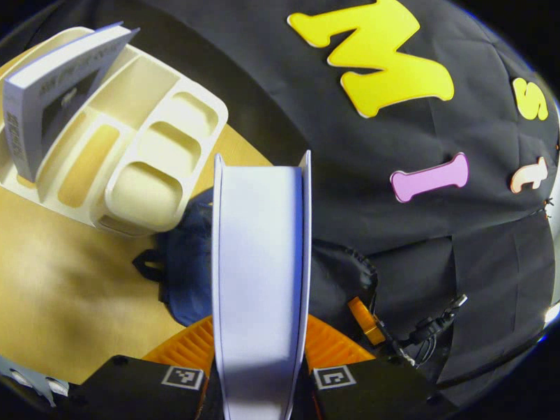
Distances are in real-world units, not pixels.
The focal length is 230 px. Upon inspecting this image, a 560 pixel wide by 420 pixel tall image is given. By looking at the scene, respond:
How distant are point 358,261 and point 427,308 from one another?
798 millimetres

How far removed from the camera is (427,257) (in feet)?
2.217

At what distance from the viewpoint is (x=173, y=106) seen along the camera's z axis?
0.248 metres

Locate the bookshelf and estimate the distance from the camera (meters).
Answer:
(111, 154), 0.293 meters

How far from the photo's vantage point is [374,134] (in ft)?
1.622

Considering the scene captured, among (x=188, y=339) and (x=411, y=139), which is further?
(x=411, y=139)

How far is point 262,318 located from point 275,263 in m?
0.029

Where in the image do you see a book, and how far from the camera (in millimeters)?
[259, 279], 90 millimeters

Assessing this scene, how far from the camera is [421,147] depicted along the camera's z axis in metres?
0.473

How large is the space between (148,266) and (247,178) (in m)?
0.332

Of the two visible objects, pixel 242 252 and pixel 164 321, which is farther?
pixel 164 321

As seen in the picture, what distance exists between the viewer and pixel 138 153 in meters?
0.217

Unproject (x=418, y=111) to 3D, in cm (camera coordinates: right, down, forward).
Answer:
(34.1, -27.1, 41.0)

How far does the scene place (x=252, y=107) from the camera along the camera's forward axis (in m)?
0.507

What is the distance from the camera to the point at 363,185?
653 mm

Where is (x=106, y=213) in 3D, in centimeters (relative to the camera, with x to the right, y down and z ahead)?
(-19.8, 0.2, 19.7)

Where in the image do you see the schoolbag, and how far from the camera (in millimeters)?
(186,266), 354 millimeters

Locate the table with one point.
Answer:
(21,279)

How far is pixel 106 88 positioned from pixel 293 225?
36.6cm

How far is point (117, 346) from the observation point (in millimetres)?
234

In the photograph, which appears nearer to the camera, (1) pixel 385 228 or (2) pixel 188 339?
(2) pixel 188 339
